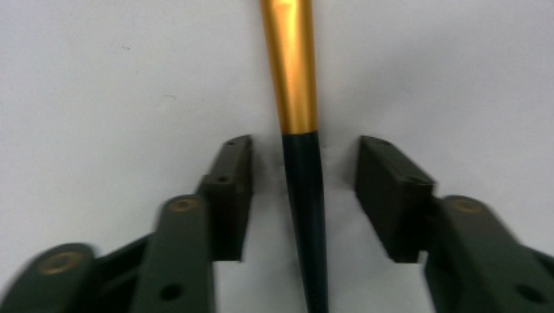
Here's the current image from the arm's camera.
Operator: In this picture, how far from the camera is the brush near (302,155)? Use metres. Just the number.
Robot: 0.097
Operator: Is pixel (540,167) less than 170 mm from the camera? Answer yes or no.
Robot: Yes.
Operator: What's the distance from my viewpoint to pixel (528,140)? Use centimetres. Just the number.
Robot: 10.6
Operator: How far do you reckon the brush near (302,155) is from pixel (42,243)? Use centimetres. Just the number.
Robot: 12.1
